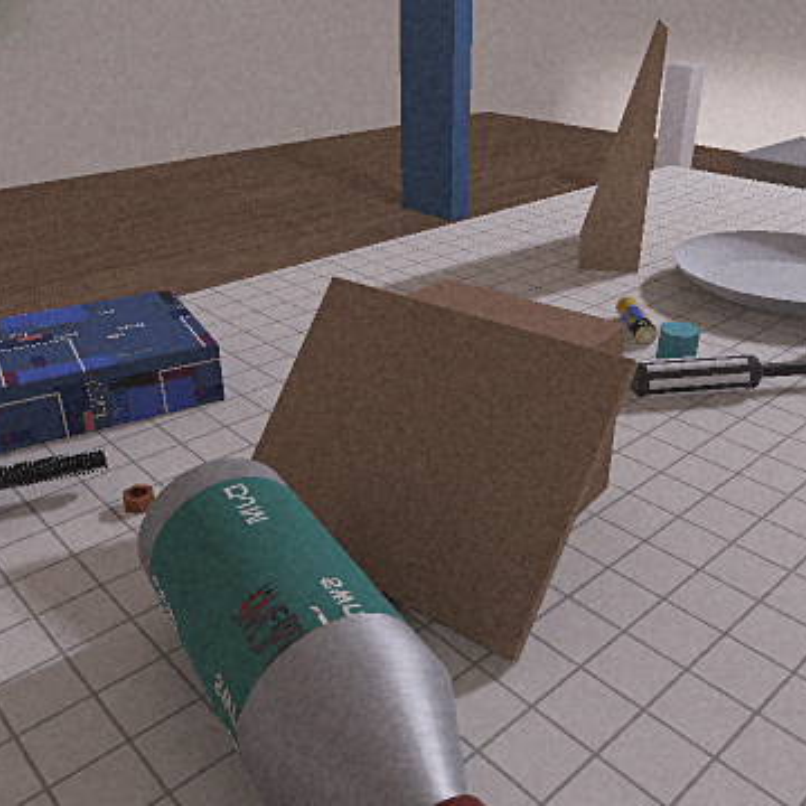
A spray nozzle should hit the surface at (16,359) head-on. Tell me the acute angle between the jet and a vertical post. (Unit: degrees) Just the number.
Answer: 0
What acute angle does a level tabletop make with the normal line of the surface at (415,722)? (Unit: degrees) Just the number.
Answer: 58
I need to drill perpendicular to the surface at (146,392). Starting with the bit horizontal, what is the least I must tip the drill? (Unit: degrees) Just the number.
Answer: 0
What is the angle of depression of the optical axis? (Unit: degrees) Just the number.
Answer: 28
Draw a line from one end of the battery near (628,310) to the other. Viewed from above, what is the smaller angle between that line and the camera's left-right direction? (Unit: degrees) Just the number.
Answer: 89
